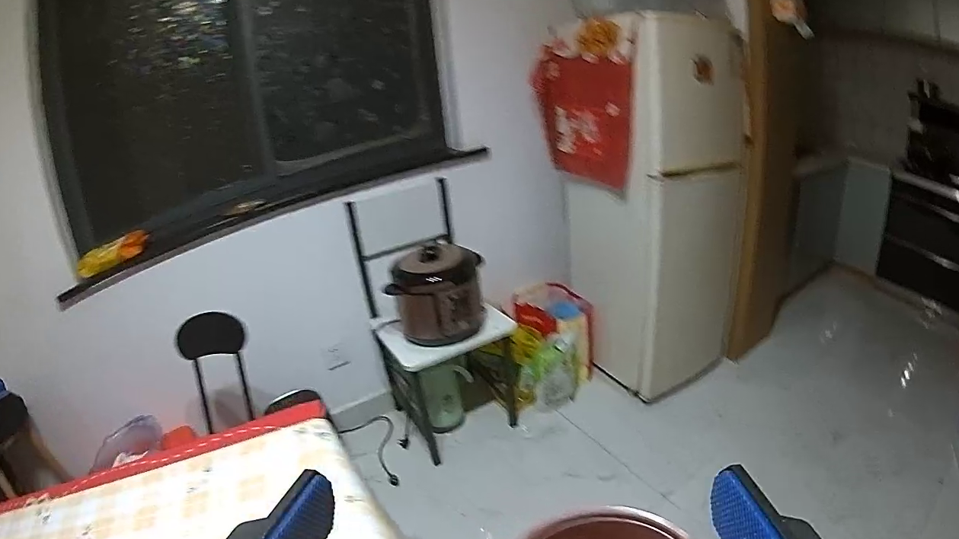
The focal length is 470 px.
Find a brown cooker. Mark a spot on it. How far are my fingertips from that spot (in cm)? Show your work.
Where the fingertips would meet: at (522, 466), depth ~ 12.9 cm
Brown cooker: at (438, 295), depth ~ 131.6 cm
Ahead = object depth - fingertip depth = 131.6 - 12.9 = 118.7 cm
Right of the fingertips ~ -22.8 cm
Down from the fingertips ~ -15.3 cm
Total distance = sqrt(ahead**2 + right**2 + down**2) = sqrt(118.7**2 + (-22.8)**2 + (-15.3)**2) = 121.8 cm
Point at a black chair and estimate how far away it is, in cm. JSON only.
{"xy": [212, 334], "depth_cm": 103.1}
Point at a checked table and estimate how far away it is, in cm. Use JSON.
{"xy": [164, 516], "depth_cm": 51.7}
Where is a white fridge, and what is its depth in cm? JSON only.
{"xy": [682, 196], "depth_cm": 136.9}
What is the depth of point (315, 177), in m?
1.436
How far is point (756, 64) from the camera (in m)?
1.280
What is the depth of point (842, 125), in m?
2.454
